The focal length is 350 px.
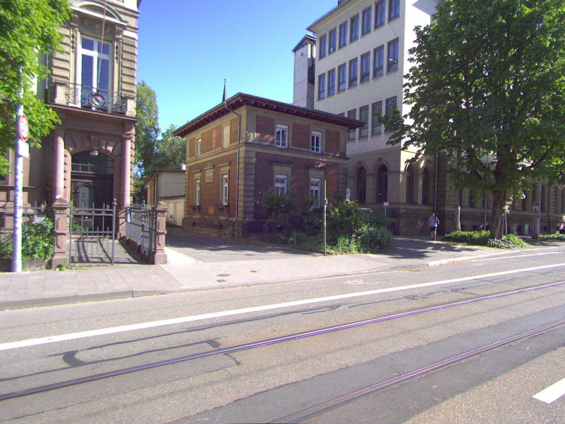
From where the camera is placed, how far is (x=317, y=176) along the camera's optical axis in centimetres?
2200

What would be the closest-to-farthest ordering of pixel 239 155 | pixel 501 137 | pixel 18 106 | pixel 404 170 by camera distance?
pixel 18 106 < pixel 239 155 < pixel 501 137 < pixel 404 170

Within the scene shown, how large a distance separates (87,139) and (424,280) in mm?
13213

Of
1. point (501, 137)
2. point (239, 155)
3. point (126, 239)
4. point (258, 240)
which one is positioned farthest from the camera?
point (501, 137)

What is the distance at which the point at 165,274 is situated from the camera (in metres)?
8.36

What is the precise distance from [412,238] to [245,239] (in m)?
10.8

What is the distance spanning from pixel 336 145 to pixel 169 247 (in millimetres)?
13885

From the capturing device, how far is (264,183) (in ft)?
64.6

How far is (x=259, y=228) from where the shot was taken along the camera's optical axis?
19.3 meters

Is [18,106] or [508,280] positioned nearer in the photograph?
[18,106]

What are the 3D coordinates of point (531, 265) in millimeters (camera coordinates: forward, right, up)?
(11808, 8211, -1704)

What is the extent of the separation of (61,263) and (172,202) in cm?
2101

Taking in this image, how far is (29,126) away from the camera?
8361 mm

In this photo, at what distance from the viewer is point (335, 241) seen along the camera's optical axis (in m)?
14.4

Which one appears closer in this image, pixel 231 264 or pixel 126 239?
pixel 231 264

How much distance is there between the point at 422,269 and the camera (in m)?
10.9

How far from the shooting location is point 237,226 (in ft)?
61.0

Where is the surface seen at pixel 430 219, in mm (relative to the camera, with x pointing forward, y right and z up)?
(23372, 9753, -455)

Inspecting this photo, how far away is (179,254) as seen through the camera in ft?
36.1

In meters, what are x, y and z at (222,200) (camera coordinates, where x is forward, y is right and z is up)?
(21.30, -3.68, 0.65)

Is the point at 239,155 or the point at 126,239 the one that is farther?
the point at 239,155

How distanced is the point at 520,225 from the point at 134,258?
37.7 metres

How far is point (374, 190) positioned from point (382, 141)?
12.4 feet
